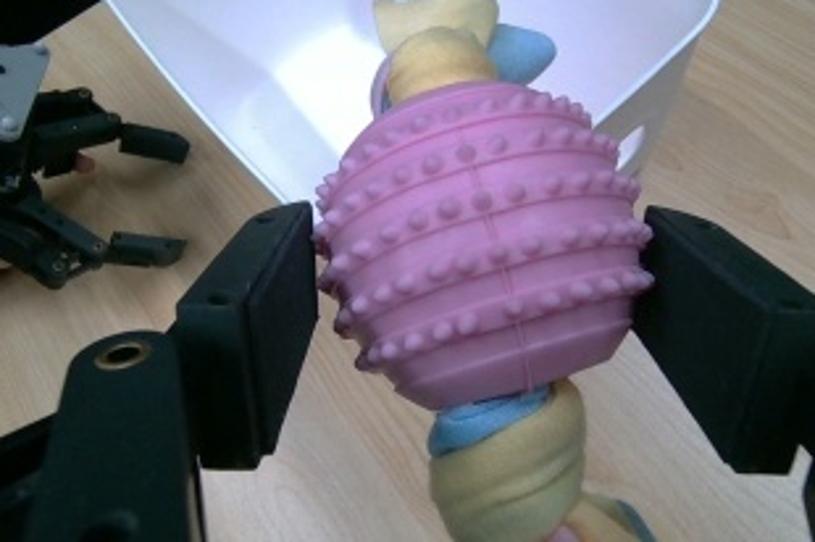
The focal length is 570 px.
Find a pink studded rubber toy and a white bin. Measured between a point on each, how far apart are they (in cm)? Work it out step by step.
Pink studded rubber toy: at (482, 238), depth ≈ 7.8 cm
White bin: at (256, 35), depth ≈ 37.6 cm
Difference across the image ≈ 17.6 cm
Depth difference = 37.6 - 7.8 = 29.8 cm
Distance = sqrt(difference across the image^2 + depth difference^2) = sqrt(17.6^2 + 29.8^2) = 34.6 cm
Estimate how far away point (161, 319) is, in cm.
33.5
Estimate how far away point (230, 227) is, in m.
0.359
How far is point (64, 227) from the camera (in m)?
0.301
